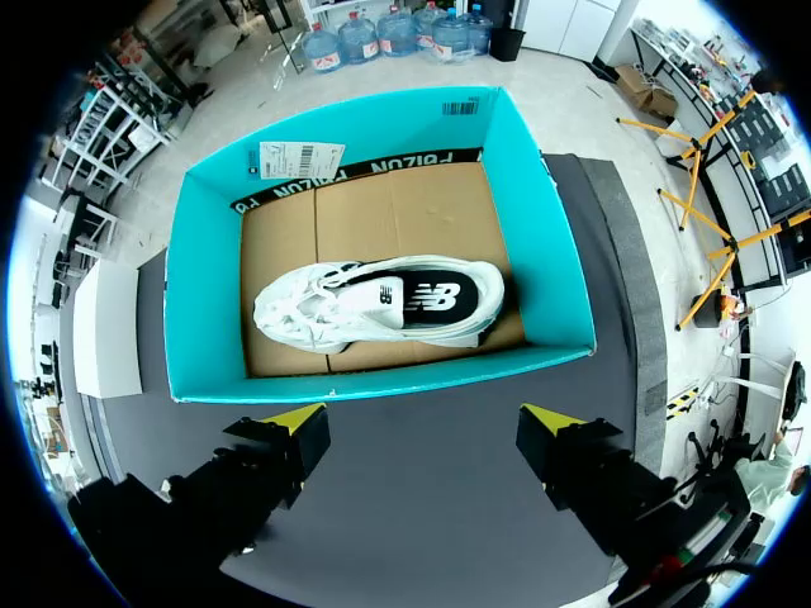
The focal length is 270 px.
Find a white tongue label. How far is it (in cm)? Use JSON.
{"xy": [375, 298], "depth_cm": 24.6}
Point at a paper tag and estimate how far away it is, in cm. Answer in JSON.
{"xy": [283, 158], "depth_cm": 26.2}
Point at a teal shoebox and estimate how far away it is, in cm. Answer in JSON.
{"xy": [387, 129], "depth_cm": 25.9}
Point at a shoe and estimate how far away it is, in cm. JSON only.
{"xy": [437, 300], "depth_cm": 28.2}
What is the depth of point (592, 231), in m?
0.344
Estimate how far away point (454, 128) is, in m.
0.269
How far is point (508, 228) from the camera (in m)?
0.311
